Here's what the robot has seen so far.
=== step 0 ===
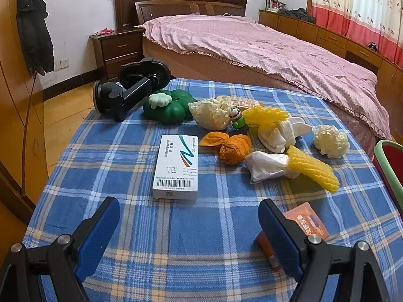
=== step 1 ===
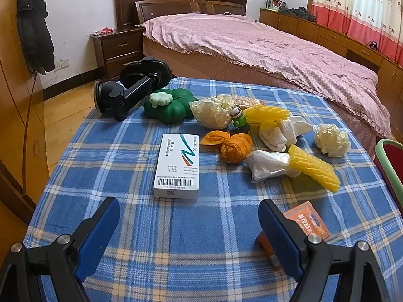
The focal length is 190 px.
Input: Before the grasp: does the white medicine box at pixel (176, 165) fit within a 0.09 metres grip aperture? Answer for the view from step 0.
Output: Yes
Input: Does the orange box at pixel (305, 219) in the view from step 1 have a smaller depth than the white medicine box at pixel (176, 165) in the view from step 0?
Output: Yes
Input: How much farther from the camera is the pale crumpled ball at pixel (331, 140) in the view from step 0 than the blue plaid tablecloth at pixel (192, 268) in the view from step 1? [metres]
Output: 0.087 metres
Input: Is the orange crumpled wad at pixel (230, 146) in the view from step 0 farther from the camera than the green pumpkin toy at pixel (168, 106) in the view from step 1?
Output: No
